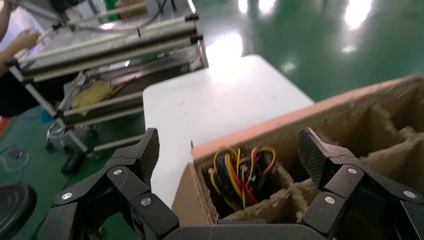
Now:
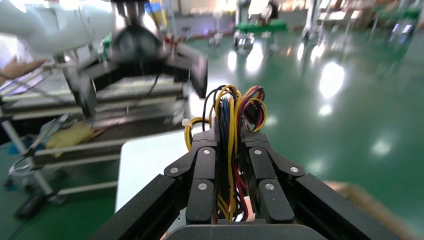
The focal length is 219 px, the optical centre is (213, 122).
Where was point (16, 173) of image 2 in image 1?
[53, 136]
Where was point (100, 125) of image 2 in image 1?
[118, 82]
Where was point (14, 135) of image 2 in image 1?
[40, 98]
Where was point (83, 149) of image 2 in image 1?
[106, 105]
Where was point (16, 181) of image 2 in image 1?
[55, 143]
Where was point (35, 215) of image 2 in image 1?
[78, 171]
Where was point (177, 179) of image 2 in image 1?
on the gripper
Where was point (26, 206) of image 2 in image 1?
[69, 164]
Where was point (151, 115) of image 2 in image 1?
[166, 66]
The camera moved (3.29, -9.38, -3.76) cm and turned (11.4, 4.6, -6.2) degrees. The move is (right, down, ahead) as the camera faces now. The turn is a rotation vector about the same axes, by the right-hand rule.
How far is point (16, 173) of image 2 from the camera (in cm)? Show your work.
Same point in image 1: (53, 136)
Lens distortion: small
Without the rotation = (53, 136) rotated by (-11.4, -4.6, 6.2) degrees = (16, 163)
Shift in y = 163 - 173 = -10 px
Pixels from centre = 163 - 122 = 41 px
Depth = (focal length * move down - pixels from centre * move ahead) / shift = (219 * (-9.38) - 41 * (-3.76)) / (-10) = (-2054.22 - (-154.16)) / (-10) = -1900.06 / (-10) = 190.0 cm
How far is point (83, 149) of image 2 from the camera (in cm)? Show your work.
Same point in image 1: (106, 105)
Lens distortion: small
Without the rotation = (106, 105) rotated by (-11.4, -4.6, 6.2) degrees = (84, 136)
Shift in y = 136 - 149 = -13 px
Pixels from centre = 136 - 122 = 14 px
Depth = (focal length * move down - pixels from centre * move ahead) / shift = (219 * (-9.38) - 14 * (-3.76)) / (-13) = (-2054.22 - (-52.64)) / (-13) = -2001.58 / (-13) = 154.0 cm
